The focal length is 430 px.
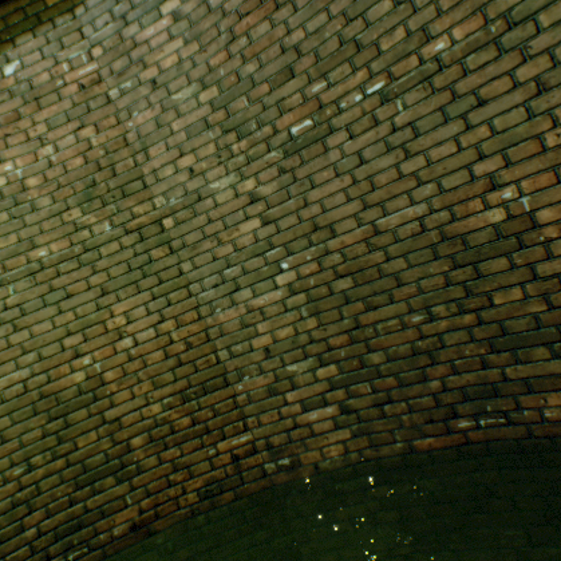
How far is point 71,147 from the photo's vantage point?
3.18m

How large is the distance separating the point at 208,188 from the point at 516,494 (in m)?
2.85

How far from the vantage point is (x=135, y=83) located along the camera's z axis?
3113 millimetres

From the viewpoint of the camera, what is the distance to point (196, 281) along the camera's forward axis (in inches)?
128

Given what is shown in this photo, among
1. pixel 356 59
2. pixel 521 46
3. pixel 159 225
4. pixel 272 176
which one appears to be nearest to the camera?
pixel 521 46

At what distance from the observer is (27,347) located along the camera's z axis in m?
3.16

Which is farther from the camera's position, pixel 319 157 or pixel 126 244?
pixel 126 244

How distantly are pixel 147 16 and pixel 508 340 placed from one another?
3.32 m

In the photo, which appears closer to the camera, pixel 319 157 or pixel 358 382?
pixel 319 157

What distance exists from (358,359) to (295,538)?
149 cm

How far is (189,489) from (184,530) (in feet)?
1.06

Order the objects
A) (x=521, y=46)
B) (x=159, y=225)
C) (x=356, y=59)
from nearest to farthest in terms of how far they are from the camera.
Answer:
(x=521, y=46) → (x=356, y=59) → (x=159, y=225)

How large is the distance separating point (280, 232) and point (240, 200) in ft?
1.25

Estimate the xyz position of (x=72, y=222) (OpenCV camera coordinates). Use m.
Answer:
(-1.65, -0.46, 3.21)

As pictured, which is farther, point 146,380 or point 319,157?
point 146,380

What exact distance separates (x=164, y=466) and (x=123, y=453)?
1.07ft

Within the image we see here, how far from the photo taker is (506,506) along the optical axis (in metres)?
2.98

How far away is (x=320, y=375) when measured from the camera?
10.5 feet

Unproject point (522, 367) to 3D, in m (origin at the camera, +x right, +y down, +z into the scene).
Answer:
(1.40, 0.49, 2.71)

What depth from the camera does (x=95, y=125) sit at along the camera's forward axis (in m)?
3.17

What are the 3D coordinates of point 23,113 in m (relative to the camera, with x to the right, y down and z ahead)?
(-2.06, -1.34, 3.15)

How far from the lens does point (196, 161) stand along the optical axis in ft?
10.2

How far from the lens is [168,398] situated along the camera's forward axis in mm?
3314
